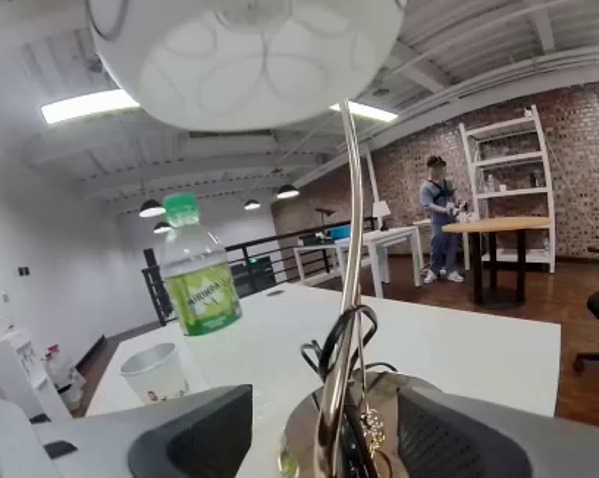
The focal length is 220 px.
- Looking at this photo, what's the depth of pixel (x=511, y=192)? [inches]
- approximately 92.5 in
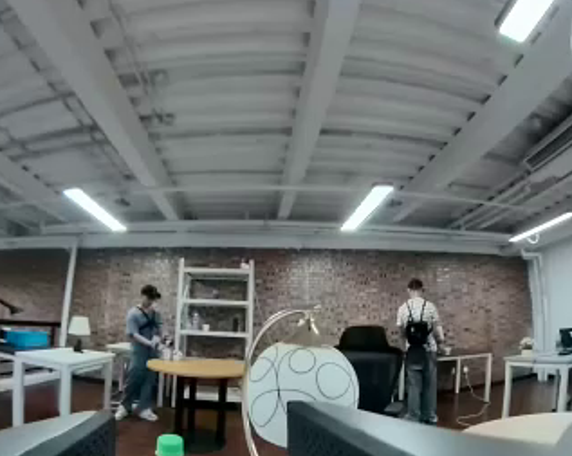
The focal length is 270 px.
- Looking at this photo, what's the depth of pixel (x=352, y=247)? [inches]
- approximately 185.3 in
